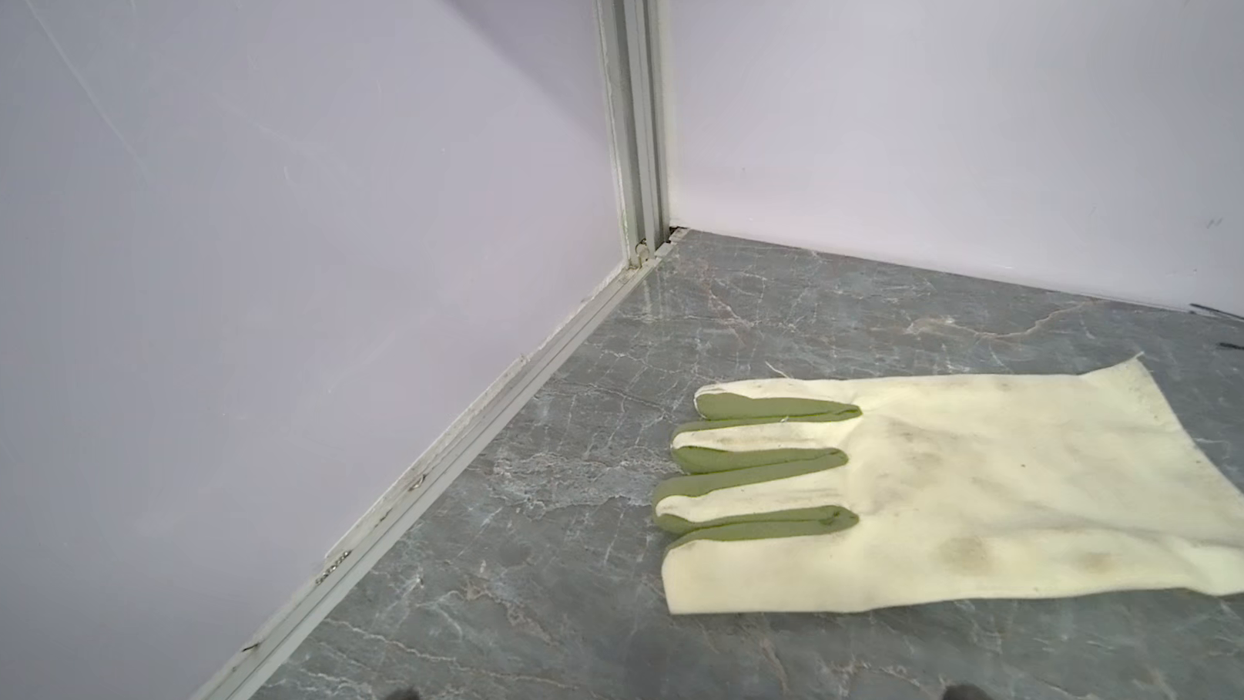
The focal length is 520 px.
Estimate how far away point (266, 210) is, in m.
0.221
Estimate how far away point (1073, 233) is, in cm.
35.4
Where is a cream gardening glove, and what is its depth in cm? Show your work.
Position in the image: (967, 483)
Edges: (657, 488), (1229, 480)
Span in the image = sqrt((1229 - 657)^2 + (488 - 480)^2) = 572 px
Physical span ≈ 26.5 cm
Depth = focal length * physical span / span in the image = 520 * 26.5 / 572 = 24.1 cm
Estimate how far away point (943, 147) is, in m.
0.353
